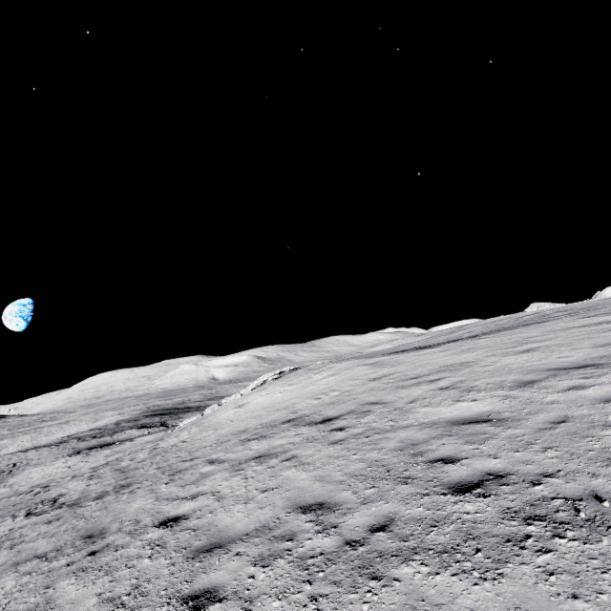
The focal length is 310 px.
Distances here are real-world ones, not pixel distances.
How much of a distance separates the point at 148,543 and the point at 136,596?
167cm

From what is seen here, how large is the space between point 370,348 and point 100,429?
214 feet

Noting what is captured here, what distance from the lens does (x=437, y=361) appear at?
44.0ft

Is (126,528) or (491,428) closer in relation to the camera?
(491,428)

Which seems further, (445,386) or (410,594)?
(445,386)

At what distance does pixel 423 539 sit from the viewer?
11.6 ft

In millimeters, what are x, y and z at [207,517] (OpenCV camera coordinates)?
(-1906, 4137, 5949)

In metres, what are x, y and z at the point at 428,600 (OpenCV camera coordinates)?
(1.10, 2.64, 2.73)

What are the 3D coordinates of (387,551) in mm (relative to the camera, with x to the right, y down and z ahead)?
(936, 2820, 3504)

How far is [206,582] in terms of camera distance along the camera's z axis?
3961 mm

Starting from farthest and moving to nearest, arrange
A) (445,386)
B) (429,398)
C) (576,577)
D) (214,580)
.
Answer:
1. (445,386)
2. (429,398)
3. (214,580)
4. (576,577)

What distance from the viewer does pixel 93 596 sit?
448cm

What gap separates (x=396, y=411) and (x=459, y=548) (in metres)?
5.86

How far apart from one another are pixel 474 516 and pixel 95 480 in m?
16.4

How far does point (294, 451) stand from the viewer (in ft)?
27.1

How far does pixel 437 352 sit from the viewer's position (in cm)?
1502

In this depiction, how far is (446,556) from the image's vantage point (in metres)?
3.18

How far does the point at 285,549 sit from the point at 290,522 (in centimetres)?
66

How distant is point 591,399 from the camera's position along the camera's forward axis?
20.4 feet

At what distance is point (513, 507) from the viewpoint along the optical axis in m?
3.67

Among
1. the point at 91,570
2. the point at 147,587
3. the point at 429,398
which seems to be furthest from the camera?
the point at 429,398

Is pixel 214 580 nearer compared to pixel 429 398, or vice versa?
pixel 214 580

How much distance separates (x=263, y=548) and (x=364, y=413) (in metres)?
5.88
